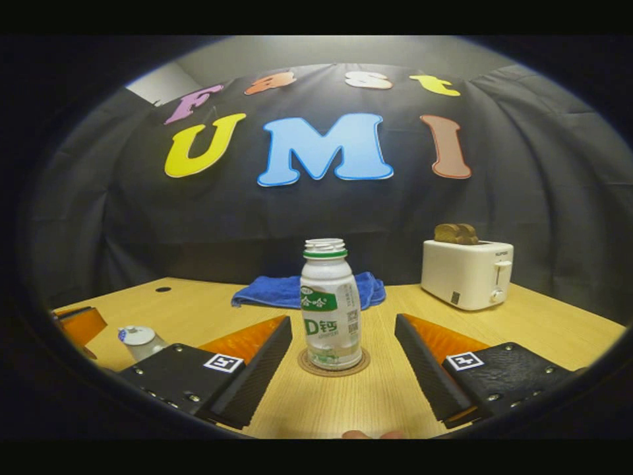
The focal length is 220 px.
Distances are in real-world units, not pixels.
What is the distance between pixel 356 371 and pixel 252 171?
22.29 inches

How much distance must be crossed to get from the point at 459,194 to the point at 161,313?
0.825 m

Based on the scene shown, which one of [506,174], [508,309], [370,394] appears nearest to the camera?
[370,394]

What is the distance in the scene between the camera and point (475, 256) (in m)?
0.291

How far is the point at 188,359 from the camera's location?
0.068 metres

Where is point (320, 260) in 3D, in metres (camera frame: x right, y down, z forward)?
(0.003, 0.024, 0.201)

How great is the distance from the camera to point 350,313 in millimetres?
200

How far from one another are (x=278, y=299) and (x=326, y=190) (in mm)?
318

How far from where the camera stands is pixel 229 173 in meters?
0.567

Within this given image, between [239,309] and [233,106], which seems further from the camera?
[233,106]

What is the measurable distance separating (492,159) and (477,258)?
1.522 feet

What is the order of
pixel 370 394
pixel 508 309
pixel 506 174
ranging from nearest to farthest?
pixel 370 394 < pixel 508 309 < pixel 506 174

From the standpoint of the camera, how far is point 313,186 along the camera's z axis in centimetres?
54.2

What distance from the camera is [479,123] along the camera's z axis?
1.528 ft

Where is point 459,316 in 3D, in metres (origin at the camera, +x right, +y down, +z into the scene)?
(0.251, 0.154, 0.297)

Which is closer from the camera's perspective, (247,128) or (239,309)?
(239,309)

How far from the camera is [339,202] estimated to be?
21.18 inches

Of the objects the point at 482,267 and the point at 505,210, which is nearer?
the point at 482,267

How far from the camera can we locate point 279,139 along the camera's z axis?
0.544 m

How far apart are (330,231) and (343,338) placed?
0.371m

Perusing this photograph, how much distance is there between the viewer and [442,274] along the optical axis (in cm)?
37.8

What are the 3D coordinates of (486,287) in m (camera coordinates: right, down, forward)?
(0.299, 0.092, 0.286)

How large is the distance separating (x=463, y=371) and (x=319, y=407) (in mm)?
160
